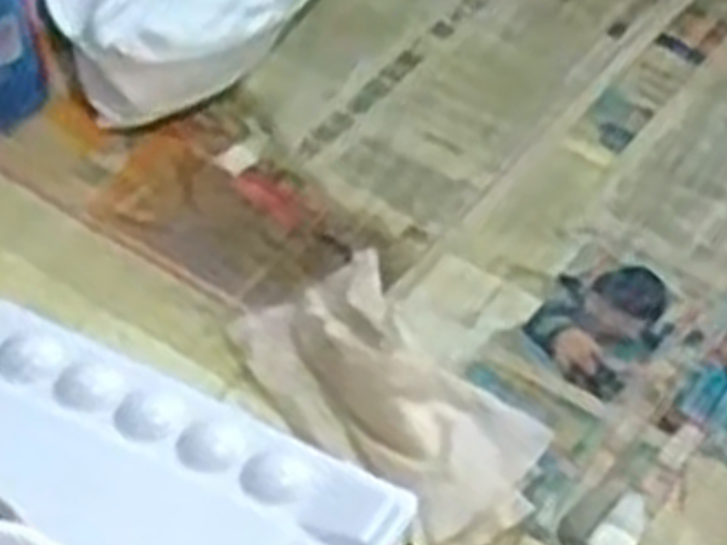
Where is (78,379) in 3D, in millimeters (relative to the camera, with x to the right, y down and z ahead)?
(-131, 49, 790)

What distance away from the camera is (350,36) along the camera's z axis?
1.011m

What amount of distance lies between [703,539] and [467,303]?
181mm

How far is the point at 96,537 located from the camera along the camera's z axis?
74.4 centimetres

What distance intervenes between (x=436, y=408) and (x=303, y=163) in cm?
20.9

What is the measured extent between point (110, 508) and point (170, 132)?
27.7 centimetres

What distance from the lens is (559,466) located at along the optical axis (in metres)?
0.803

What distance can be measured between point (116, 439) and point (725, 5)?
0.489 metres

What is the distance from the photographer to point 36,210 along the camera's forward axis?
91.5cm

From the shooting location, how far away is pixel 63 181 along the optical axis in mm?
928

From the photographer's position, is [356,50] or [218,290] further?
[356,50]

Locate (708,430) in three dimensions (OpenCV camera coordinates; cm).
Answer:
(17.0, 7.8, 81.3)

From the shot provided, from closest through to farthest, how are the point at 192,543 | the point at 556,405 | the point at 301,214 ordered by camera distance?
the point at 192,543 < the point at 556,405 < the point at 301,214

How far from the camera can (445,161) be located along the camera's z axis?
37.24 inches

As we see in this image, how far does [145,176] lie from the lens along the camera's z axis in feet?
3.053

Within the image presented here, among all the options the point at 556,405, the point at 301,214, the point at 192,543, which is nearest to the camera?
the point at 192,543

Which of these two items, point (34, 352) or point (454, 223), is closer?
point (34, 352)

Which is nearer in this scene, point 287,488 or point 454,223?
point 287,488

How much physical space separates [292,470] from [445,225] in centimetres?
21.1

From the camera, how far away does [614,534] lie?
77.8 centimetres

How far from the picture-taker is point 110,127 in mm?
961

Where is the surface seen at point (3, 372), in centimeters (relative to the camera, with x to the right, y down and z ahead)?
(-16.7, 4.6, 79.3)

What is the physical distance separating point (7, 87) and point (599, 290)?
34.4 centimetres
